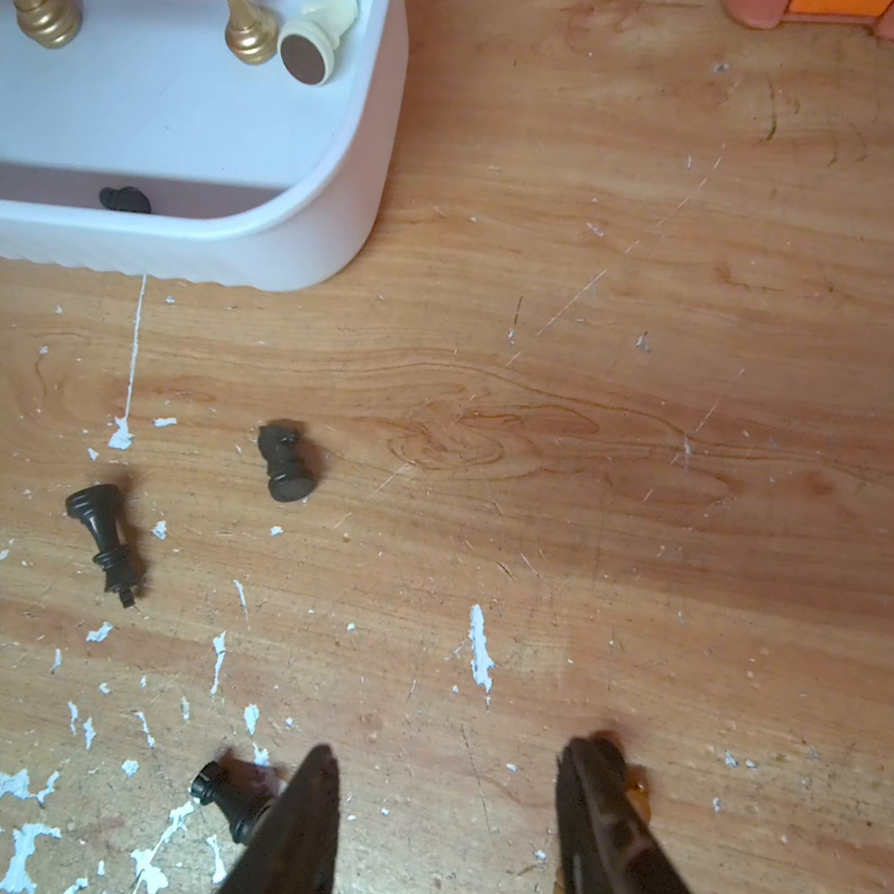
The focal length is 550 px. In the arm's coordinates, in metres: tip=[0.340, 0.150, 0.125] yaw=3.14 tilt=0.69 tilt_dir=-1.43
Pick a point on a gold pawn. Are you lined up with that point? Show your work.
Gold pawn: at (57, 15)
Going straight down, the gripper lands at: (491, 677)
Offset right in the picture ≈ -0.208 m
Offset up in the picture ≈ 0.285 m
Picture right, in the arm's axes = (cos(yaw), sin(yaw)) = (cos(3.14), sin(3.14)) = (-1.000, 0.002)
Picture up, in the arm's axes = (-sin(yaw), cos(yaw)) = (-0.002, -1.000)
Move = offset right × picture right + offset up × picture up = -0.208 × (-1.000, 0.002) + 0.285 × (-0.002, -1.000) = (0.207, -0.285) m
New position = tip + move = (0.340, 0.150) + (0.207, -0.285) = (0.547, -0.135) m
Distance to move = √(0.207² + (-0.285)²) = 0.352 m
Lined up (within 0.02 m)? 0.352 ≥ 0.02, so no
